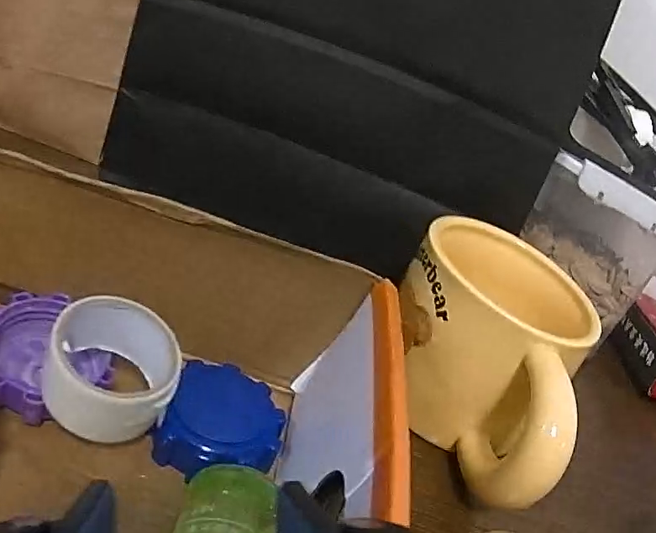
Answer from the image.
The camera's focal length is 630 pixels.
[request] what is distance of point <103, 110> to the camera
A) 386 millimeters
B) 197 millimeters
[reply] A
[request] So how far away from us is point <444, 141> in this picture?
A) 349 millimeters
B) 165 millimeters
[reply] A
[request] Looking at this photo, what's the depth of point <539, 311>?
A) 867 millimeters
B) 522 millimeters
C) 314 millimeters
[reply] C
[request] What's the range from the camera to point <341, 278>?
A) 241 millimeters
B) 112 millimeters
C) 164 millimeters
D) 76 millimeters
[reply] A
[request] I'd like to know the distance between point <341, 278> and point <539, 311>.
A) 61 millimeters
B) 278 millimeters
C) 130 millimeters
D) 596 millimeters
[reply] C
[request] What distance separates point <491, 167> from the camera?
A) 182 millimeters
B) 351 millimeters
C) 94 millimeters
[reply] B
